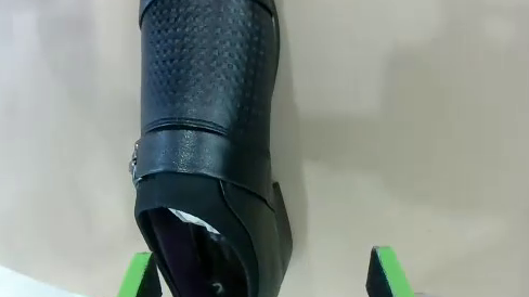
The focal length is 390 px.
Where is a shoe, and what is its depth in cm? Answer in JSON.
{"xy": [210, 214], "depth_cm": 18.6}
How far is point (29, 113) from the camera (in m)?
0.340
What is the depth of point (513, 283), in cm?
23.6
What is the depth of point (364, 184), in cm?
25.0
